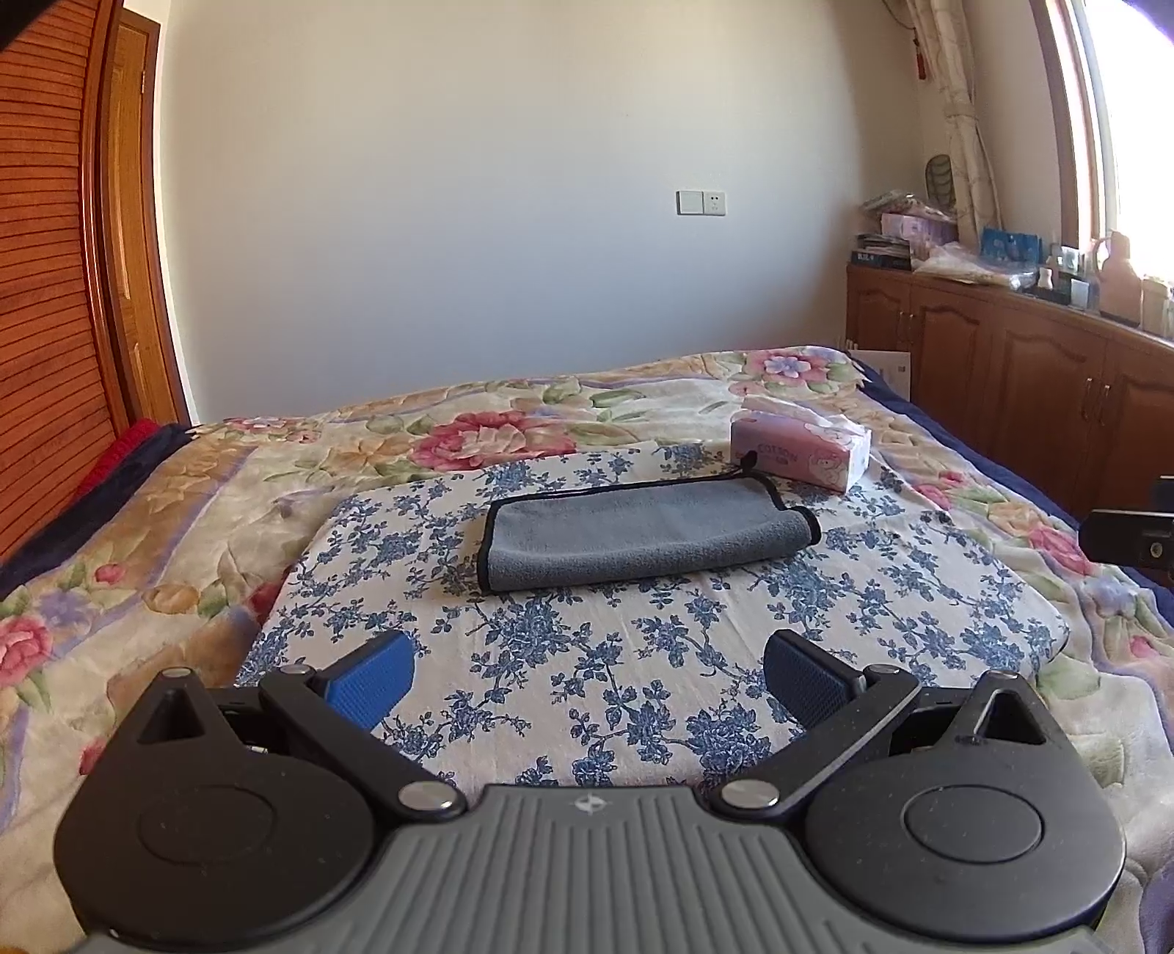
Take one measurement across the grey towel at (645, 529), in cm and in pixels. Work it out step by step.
Physical span ~ 29.9 cm
Edges: (479, 550), (810, 510)
Span in pixels = sqrt((810 - 479)**2 + (550 - 510)**2) = 333 px
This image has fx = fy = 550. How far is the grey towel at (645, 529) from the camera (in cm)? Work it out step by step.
Depth = focal length * physical span / span in pixels = 550 * 29.9 / 333 = 49.4 cm
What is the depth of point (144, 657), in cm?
39.2
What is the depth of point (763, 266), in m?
1.791
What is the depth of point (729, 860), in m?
0.049
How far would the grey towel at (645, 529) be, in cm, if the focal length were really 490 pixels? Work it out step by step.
Depth = focal length * physical span / span in pixels = 490 * 29.9 / 333 = 44.0 cm
